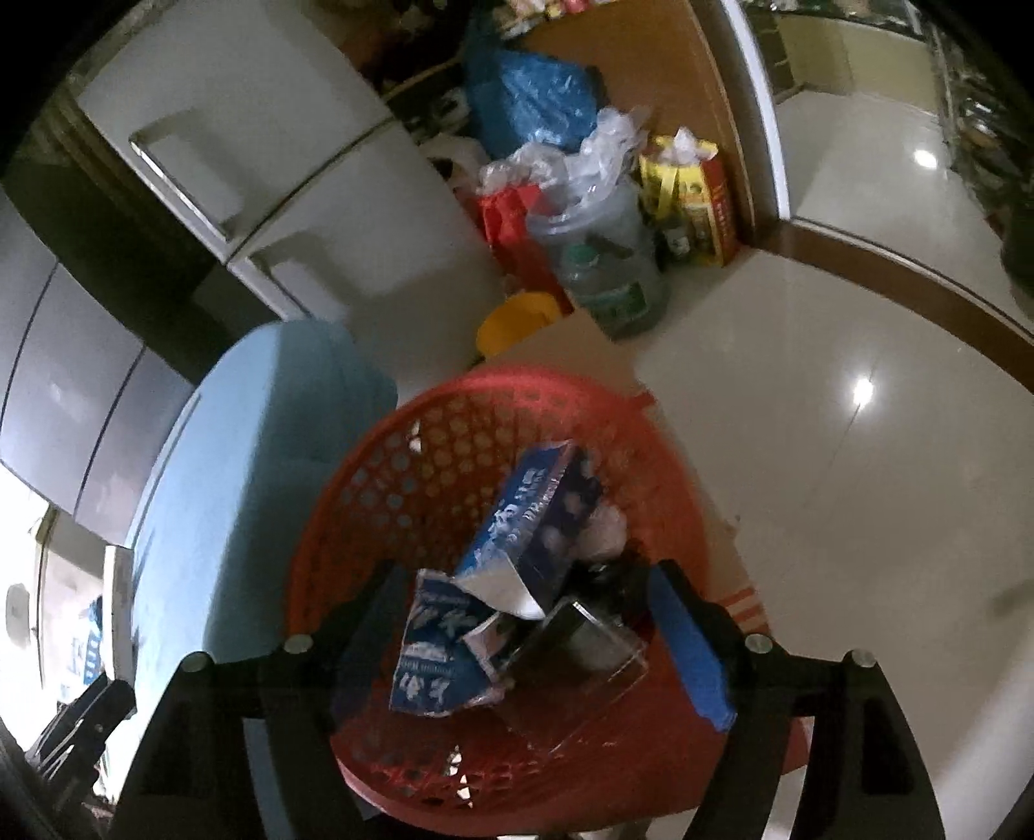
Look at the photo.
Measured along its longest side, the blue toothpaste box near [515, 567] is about 10 centimetres.
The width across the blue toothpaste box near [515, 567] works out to 4 centimetres.
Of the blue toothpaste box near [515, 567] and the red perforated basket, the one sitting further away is the red perforated basket.
